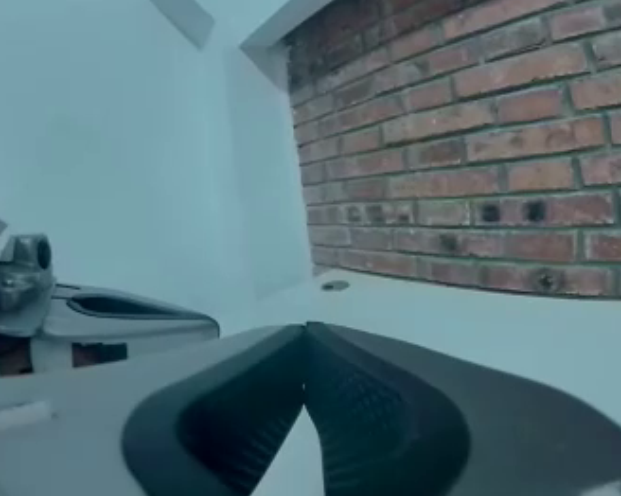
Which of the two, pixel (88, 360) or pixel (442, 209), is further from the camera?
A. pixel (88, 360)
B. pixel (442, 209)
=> B
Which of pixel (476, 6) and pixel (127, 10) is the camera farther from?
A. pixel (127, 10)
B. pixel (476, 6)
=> A
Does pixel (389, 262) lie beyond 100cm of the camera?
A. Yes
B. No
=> B
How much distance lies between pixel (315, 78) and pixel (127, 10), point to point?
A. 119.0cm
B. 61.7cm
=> B
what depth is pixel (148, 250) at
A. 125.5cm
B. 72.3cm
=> B
